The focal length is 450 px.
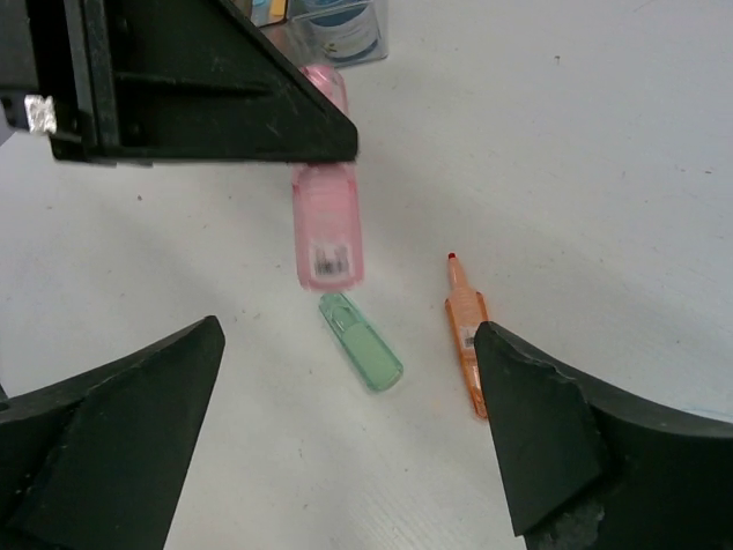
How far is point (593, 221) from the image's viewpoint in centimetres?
31.7

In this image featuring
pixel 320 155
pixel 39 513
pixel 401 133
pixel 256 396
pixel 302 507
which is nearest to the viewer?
pixel 39 513

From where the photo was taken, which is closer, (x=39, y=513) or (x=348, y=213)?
(x=39, y=513)

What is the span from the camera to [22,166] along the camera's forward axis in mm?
533

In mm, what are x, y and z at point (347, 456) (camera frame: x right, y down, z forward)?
(-13, 122, 300)

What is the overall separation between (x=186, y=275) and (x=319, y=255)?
0.851 feet

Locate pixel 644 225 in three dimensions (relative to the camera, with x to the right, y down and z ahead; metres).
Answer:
(0.190, -0.034, 0.307)

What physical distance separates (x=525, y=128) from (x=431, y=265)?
13.7cm

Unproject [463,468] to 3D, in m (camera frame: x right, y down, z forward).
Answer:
(0.060, 0.120, 0.278)

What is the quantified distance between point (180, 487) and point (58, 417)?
2.29 inches

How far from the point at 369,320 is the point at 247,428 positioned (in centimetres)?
11.8

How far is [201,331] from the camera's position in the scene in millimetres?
134

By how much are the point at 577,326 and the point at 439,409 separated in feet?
0.344

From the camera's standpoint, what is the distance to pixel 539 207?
1.091 ft

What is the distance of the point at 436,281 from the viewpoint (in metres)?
0.332

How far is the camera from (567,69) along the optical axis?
37.3 centimetres

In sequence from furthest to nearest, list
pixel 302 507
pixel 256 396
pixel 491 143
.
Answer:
pixel 491 143, pixel 256 396, pixel 302 507

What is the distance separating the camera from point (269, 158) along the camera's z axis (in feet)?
0.535

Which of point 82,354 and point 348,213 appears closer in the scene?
point 348,213

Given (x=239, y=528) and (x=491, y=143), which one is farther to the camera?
(x=491, y=143)

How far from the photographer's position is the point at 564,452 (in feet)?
0.276

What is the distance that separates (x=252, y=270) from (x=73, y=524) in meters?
0.313

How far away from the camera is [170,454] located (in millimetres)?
111
